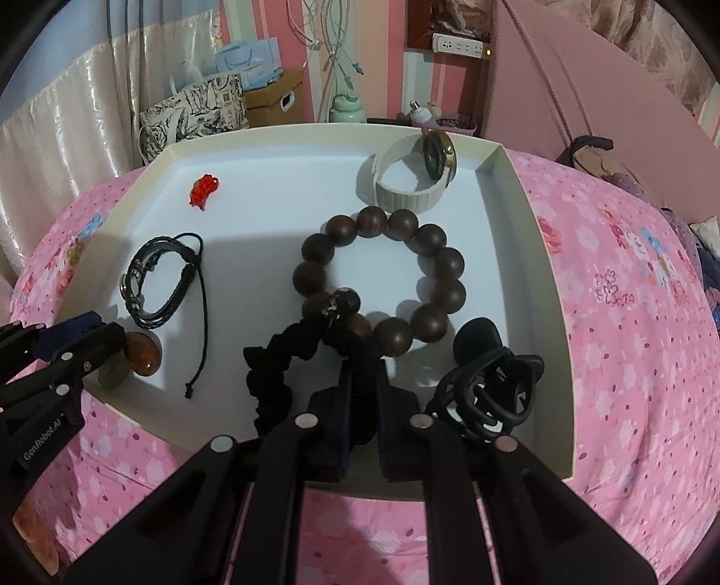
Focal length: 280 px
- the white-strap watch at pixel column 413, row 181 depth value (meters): 0.205
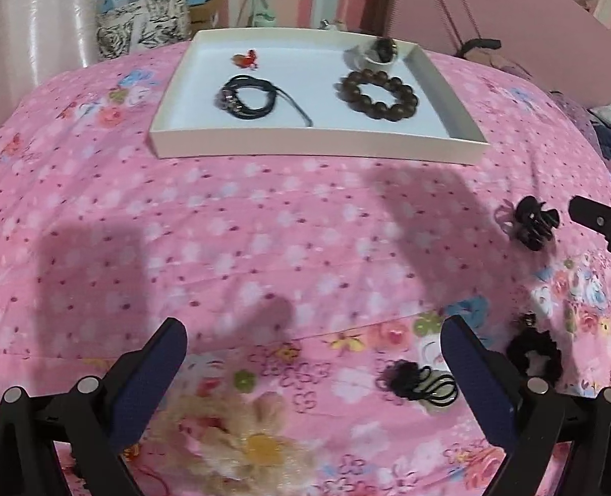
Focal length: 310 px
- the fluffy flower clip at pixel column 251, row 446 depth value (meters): 0.156
